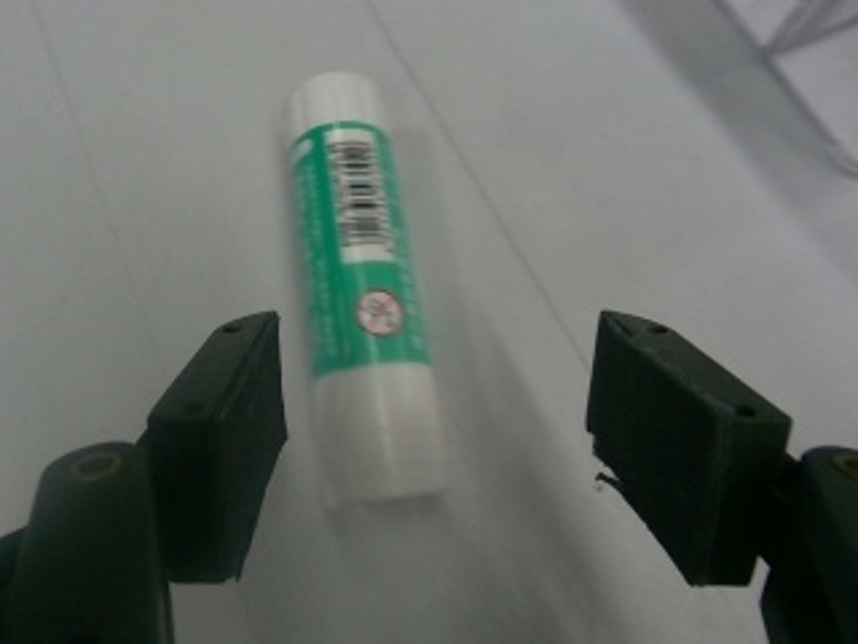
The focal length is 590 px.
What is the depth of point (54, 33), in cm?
17.4
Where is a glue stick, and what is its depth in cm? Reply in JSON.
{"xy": [376, 411], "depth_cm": 11.0}
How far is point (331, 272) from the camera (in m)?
0.12
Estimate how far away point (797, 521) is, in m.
0.06
